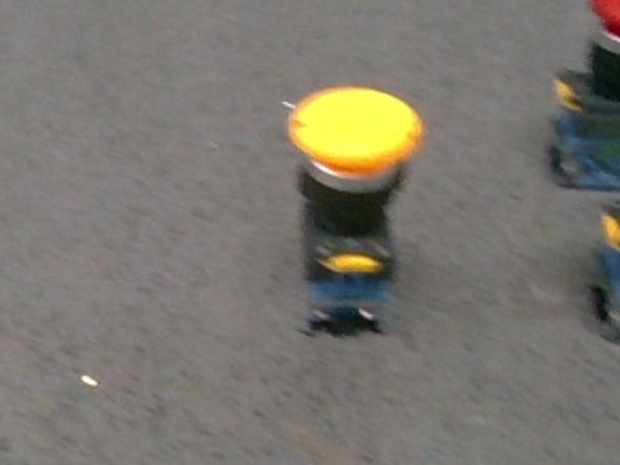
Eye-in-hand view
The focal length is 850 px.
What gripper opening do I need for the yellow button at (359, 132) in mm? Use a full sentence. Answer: For the yellow button at (359, 132), the width is 38 millimeters.
